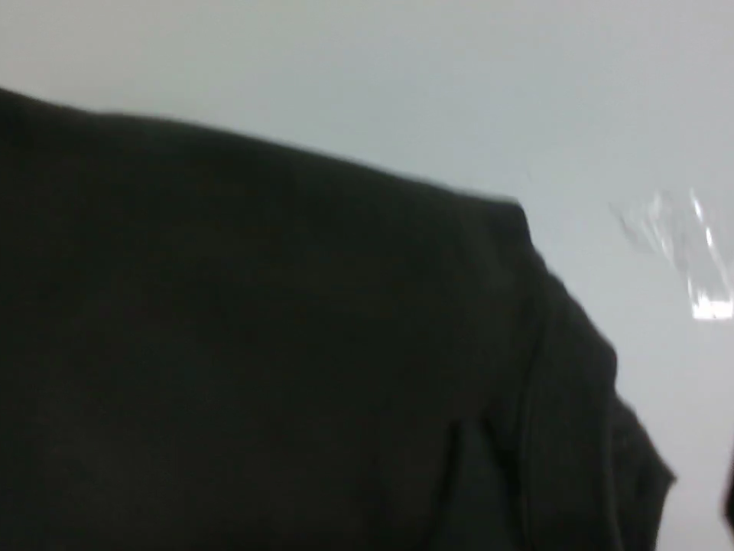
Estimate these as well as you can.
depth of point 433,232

0.213 m.

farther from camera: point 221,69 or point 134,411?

Point 221,69.

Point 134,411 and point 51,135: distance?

0.092 m.

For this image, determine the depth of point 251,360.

0.206 m.

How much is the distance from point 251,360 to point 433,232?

0.067 m.

